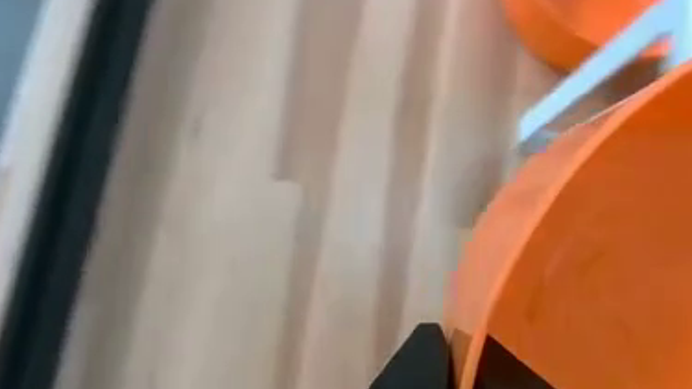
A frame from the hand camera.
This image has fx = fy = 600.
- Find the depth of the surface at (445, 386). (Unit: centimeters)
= 7.7
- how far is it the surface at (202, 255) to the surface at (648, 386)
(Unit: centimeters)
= 19.7
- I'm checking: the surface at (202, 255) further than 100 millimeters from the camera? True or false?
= true
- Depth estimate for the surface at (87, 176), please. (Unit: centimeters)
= 26.8
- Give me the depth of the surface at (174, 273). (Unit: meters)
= 0.268
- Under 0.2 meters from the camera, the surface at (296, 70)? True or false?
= false
